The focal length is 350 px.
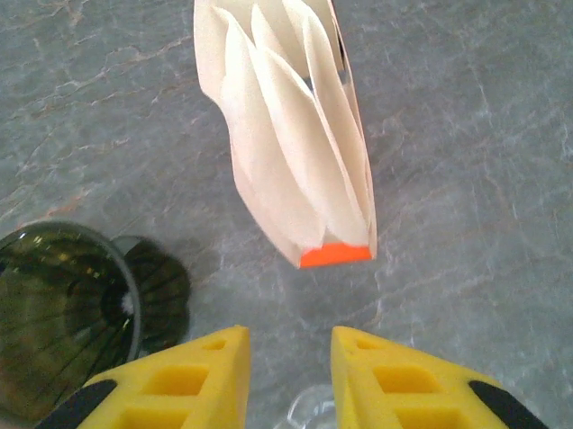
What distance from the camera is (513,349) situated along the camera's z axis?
0.752 ft

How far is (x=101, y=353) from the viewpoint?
9.08 inches

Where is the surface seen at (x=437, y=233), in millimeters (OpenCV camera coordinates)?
(105, 13, 244)

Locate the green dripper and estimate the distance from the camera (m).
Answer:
[60, 305], 0.223 m

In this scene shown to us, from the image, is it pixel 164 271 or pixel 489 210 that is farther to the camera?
pixel 164 271

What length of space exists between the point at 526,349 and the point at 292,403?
0.524 ft

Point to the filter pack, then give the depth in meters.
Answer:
(286, 134), 0.157 meters

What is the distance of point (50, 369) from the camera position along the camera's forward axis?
206 mm

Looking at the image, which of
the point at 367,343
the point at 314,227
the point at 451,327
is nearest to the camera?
the point at 367,343

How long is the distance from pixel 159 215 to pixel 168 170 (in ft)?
0.116

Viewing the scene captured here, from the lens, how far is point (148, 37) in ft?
0.953

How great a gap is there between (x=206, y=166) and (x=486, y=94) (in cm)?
21.3

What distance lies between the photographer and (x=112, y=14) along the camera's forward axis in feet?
0.975

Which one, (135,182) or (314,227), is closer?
(314,227)

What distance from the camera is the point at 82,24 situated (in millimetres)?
299

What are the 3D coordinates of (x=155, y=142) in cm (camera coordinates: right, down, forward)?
(-10.4, -5.7, 27.8)

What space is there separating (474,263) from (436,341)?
0.059 metres

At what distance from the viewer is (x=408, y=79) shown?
0.260 meters

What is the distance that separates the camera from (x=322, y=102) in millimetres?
151
